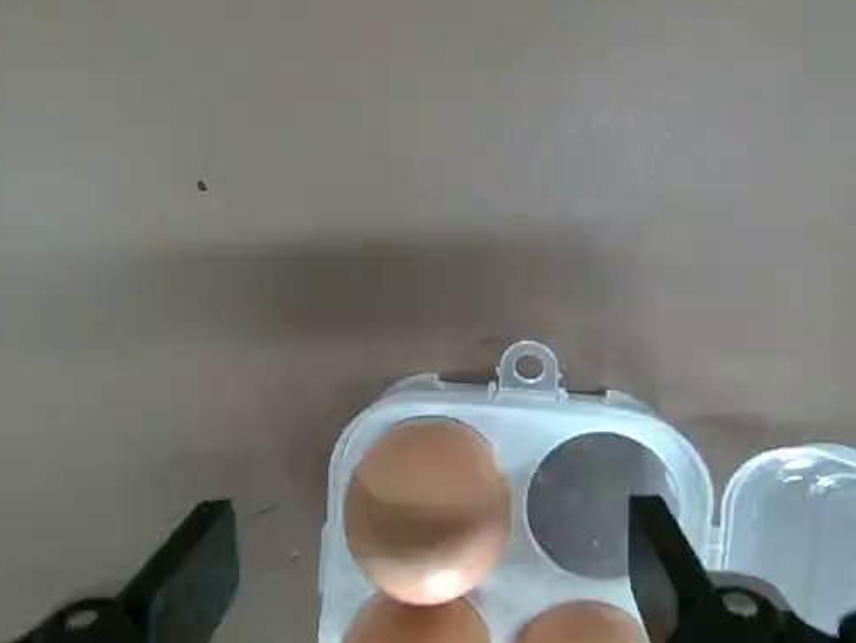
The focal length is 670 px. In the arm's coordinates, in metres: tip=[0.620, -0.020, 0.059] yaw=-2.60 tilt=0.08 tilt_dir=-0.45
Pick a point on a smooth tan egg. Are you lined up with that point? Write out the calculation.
Smooth tan egg: at (581, 640)
Spot straight below the gripper: (443, 482)
Error right in the picture ≈ 0.035 m
Error up in the picture ≈ -0.045 m
Picture right, in the arm's axes = (cos(yaw), sin(yaw)) = (cos(-2.60), sin(-2.60)) = (-0.857, -0.516)
Picture up, in the arm's axes = (-sin(yaw), cos(yaw)) = (0.516, -0.857)
Move = error right * picture right + error up * picture up = 0.035 * (-0.857, -0.516) + (-0.045) * (0.516, -0.857) = (-0.053, 0.021) m
Goal = tip + move = (0.620, -0.020) + (-0.053, 0.021) = (0.567, 0.001) m
Distance to move = sqrt((-0.053)^2 + 0.021^2) = 0.057 m
Lined up (within 0.02 m)? 0.057 >= 0.02, so no
